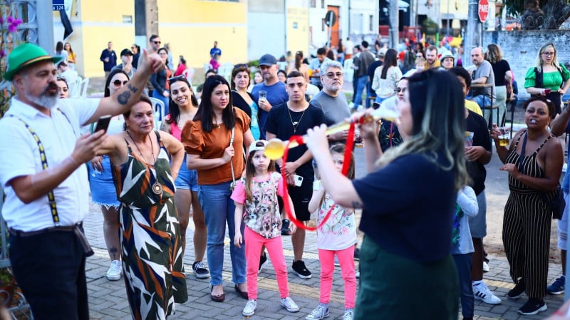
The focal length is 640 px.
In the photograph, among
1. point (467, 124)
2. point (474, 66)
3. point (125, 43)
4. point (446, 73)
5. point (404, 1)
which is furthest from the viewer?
point (404, 1)

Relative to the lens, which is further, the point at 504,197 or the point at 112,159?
the point at 504,197

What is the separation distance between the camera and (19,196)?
3.35 metres

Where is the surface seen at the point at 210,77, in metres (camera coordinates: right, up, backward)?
(-0.69, 0.76, -5.93)

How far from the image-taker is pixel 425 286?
2.89 meters

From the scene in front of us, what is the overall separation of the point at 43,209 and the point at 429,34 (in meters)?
55.1

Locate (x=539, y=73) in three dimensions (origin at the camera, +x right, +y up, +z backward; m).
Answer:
(4.00, 1.36, -10.13)

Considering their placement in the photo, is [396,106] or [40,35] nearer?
[396,106]

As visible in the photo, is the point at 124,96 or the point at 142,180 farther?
the point at 142,180

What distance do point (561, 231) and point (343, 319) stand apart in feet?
7.18

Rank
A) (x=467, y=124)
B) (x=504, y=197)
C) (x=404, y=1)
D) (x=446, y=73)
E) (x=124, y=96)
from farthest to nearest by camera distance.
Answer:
(x=404, y=1)
(x=504, y=197)
(x=467, y=124)
(x=124, y=96)
(x=446, y=73)

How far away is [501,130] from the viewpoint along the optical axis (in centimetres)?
572

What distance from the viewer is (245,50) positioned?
39.8 meters

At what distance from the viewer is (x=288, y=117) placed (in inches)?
252

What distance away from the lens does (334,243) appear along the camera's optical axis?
17.6 feet

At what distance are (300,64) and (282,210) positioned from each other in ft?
29.5

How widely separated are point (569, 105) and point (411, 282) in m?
4.08

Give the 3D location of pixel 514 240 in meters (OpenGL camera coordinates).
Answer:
(2.01, -0.71, -5.64)

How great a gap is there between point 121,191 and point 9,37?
56.5 inches

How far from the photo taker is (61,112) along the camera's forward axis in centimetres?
371

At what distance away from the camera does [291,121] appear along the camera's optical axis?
638cm

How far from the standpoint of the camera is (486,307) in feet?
18.5

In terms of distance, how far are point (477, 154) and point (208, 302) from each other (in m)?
2.71
